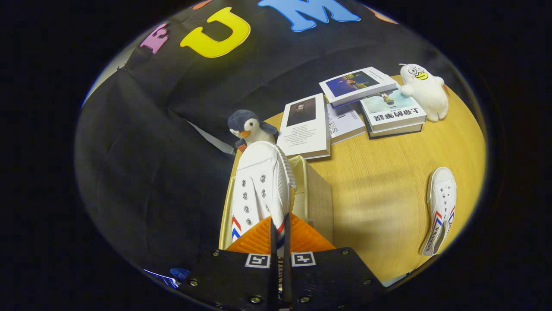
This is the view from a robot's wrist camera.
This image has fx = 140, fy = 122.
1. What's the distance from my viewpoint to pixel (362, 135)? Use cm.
35.2
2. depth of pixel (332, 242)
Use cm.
26.6
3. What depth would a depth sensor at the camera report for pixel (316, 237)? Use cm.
9.3
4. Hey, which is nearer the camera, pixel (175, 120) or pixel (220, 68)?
pixel (220, 68)
